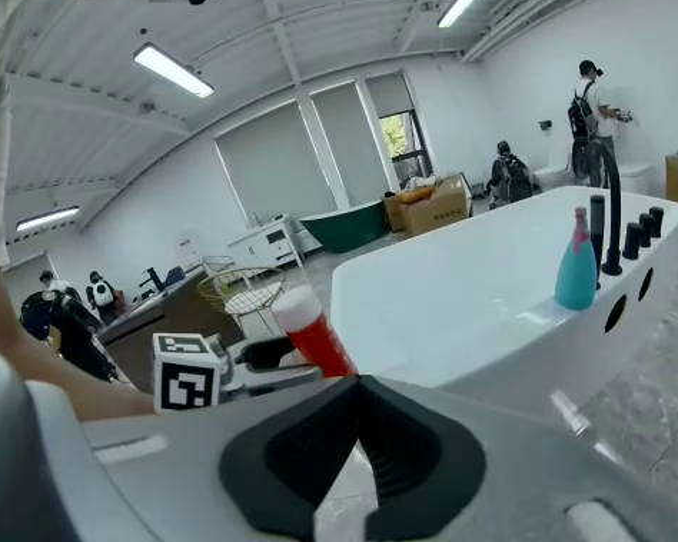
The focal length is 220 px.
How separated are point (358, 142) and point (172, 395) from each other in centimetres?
369.2

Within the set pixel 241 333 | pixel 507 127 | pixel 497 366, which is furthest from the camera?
pixel 507 127

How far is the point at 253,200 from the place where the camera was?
340.7cm

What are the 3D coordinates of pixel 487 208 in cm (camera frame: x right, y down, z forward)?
(209.8, -92.0, 264.0)

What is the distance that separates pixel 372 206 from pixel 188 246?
3225 millimetres

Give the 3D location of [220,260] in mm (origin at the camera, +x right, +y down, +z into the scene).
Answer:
(-2031, -176, 3545)

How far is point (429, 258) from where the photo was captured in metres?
0.709

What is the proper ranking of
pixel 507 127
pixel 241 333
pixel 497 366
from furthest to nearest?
pixel 507 127 > pixel 241 333 > pixel 497 366

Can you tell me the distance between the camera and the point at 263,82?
2.528 meters

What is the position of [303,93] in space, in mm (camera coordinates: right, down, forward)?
(-589, -2722, 2822)

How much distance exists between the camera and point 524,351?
26.8 cm

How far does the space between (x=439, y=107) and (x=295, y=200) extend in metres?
2.817

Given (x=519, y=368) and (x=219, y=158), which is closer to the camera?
(x=519, y=368)

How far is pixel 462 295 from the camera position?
0.558 m

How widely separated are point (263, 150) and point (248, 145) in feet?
0.934

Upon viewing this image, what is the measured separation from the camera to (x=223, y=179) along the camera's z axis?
3.226 m

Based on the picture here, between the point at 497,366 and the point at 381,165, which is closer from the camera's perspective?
the point at 497,366

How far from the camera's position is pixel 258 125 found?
9.884ft

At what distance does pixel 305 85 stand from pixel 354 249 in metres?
2.675

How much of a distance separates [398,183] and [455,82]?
80.69 inches

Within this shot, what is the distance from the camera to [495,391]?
295mm

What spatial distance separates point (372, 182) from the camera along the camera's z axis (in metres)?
3.362

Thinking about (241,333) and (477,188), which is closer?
(241,333)
